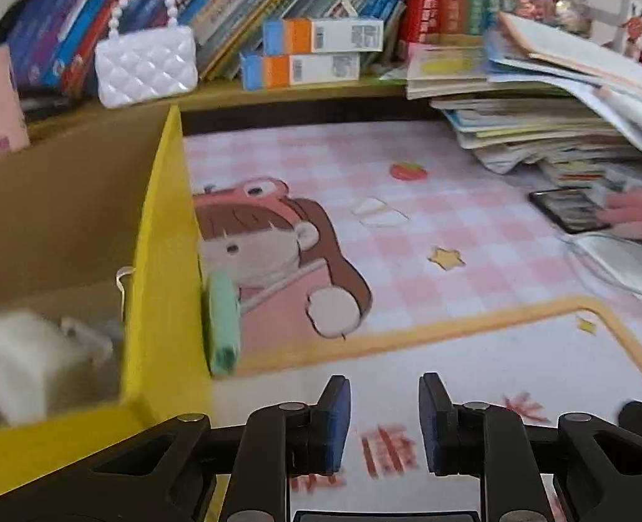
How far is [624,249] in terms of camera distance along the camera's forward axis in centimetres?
33.0

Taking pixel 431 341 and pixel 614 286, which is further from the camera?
pixel 614 286

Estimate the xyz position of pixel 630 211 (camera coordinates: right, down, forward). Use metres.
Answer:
(0.263, -0.044, 0.333)

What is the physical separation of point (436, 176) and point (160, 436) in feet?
1.29

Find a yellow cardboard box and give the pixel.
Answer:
[162, 279]

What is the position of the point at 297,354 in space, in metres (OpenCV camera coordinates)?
(-0.014, 0.053, 0.262)

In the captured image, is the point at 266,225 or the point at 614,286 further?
the point at 266,225

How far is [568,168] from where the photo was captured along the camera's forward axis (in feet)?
1.32

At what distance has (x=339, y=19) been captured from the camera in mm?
518

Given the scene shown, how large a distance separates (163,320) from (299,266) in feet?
0.61

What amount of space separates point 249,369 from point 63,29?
0.54m

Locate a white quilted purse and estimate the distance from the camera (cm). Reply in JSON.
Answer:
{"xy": [146, 60], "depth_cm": 49.2}

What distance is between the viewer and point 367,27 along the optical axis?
51.7cm

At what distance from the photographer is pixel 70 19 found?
19.25 inches

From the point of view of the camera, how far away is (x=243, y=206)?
39.5cm

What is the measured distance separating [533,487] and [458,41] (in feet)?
2.22

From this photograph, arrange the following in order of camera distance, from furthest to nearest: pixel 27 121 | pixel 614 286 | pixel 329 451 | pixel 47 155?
pixel 27 121
pixel 614 286
pixel 47 155
pixel 329 451

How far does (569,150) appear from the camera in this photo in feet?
1.33

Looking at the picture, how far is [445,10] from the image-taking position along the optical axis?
60.9cm
